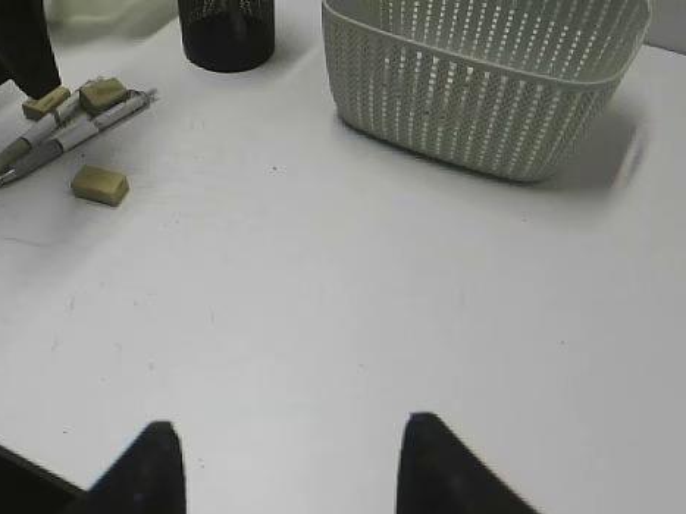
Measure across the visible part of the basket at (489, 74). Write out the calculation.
Physical size ≈ 19.2 cm
Edges: (331, 91), (616, 91)
Size in the image = 616 - 331 = 285 px
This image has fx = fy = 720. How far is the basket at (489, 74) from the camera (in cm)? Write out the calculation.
Distance from the camera = focal length · physical size / size in the image = 720 · 19.2 / 285 = 48.5 cm
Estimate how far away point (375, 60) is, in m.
0.481
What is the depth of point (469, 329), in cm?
43.0
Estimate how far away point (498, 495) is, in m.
0.093
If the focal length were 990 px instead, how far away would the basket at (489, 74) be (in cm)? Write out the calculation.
Distance from the camera = focal length · physical size / size in the image = 990 · 19.2 / 285 = 66.7 cm
